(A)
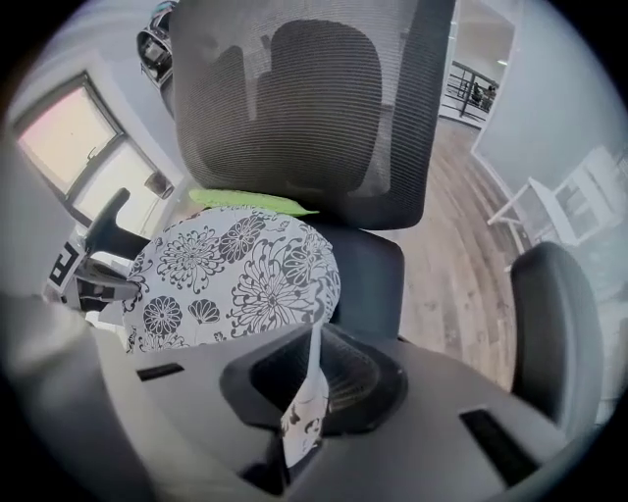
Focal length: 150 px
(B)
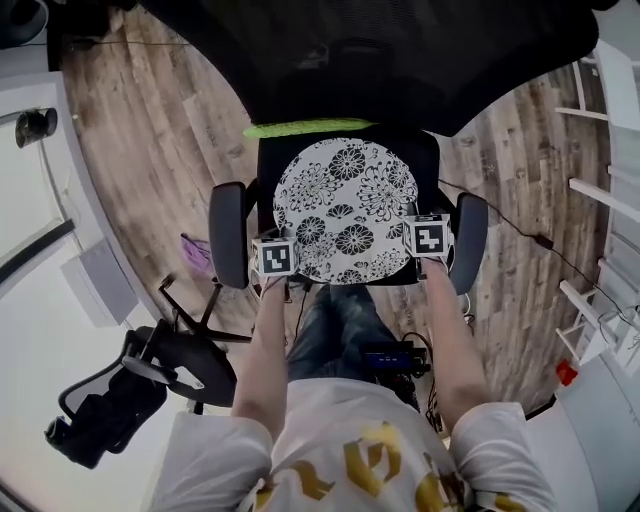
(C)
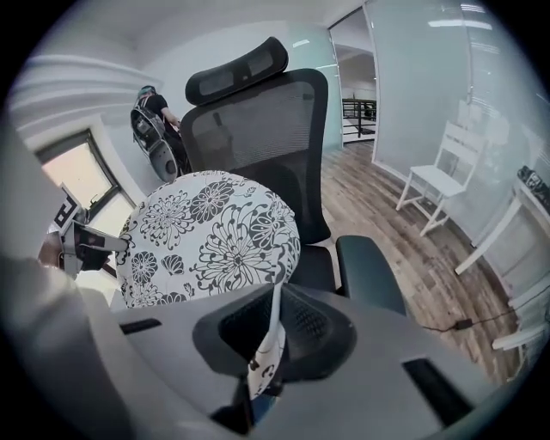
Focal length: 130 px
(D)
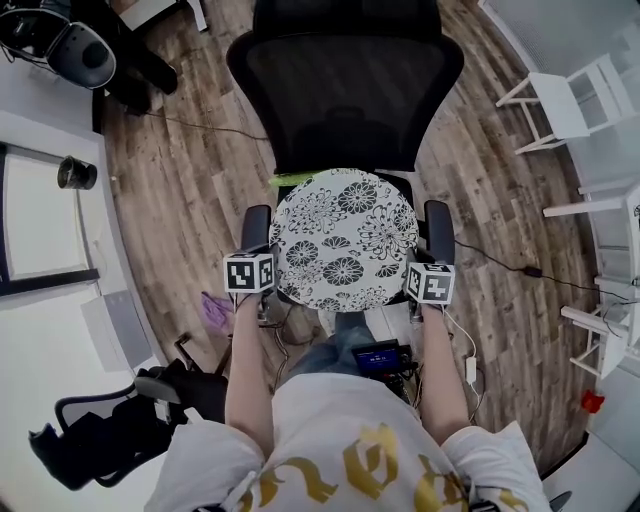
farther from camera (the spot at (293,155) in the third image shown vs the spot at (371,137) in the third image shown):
spot at (371,137) in the third image shown
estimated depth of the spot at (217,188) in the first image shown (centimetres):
29
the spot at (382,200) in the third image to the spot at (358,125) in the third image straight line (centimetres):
244
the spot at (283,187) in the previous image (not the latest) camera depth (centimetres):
38
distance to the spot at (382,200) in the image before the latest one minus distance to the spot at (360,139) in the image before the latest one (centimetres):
-129
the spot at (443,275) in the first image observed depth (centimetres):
59
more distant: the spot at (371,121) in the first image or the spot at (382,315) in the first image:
spot at (382,315) in the first image
